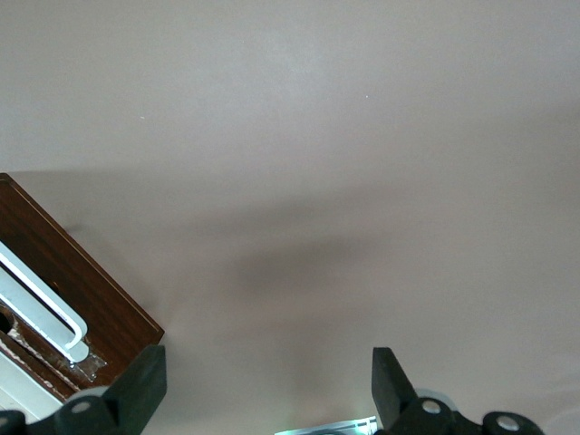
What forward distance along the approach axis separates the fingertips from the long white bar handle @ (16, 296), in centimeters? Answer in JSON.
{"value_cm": 24}
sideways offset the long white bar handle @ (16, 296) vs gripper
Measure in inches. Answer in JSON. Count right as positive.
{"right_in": -12}
